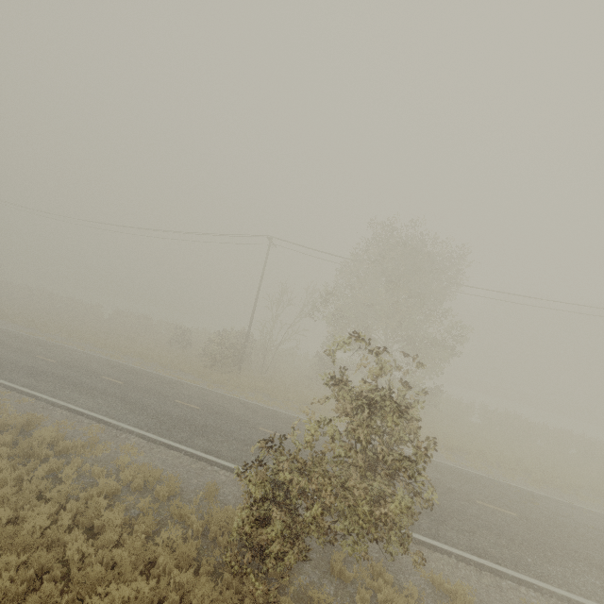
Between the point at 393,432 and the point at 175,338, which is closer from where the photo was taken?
the point at 393,432

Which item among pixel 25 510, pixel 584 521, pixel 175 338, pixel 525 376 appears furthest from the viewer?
pixel 525 376

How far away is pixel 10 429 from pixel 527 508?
20.6 metres

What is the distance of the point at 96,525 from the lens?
25.6 ft

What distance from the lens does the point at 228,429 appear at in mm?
14297

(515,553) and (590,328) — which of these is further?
(590,328)

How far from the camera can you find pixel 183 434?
13.0m

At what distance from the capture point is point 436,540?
9.84m

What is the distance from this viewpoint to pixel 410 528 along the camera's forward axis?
10164 mm

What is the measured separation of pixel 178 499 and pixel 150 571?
1920 mm

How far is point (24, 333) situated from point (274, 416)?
21.3 metres

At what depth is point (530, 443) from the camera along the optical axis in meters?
23.2

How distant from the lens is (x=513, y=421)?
1019 inches

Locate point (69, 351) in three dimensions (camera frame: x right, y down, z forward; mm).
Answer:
(-16309, 3474, 21172)

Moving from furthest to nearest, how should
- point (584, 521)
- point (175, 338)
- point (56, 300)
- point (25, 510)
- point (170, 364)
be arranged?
point (56, 300) → point (175, 338) → point (170, 364) → point (584, 521) → point (25, 510)

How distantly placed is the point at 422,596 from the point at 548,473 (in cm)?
1420

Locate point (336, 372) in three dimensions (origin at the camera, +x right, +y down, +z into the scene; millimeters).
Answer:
(2928, 5977, 25672)

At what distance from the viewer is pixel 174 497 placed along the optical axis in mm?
9422

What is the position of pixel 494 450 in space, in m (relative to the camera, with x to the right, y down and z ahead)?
(12.74, 9.81, 19.94)

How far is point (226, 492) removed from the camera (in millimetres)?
10227
